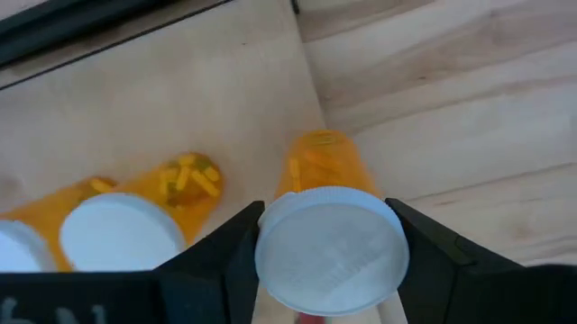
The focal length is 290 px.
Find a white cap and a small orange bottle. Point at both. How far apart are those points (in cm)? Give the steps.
White cap: at (331, 255), depth ~ 8.2 cm
Small orange bottle: at (31, 251), depth ~ 11.7 cm
Difference in the image plane ~ 11.7 cm
Depth difference = 11.7 - 8.2 = 3.5 cm
Straight-line distance = sqrt(difference in the image plane**2 + depth difference**2) = sqrt(11.7**2 + 3.5**2) = 12.2 cm
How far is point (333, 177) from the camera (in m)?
0.092
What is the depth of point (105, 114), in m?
0.169
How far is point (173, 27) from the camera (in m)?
0.148
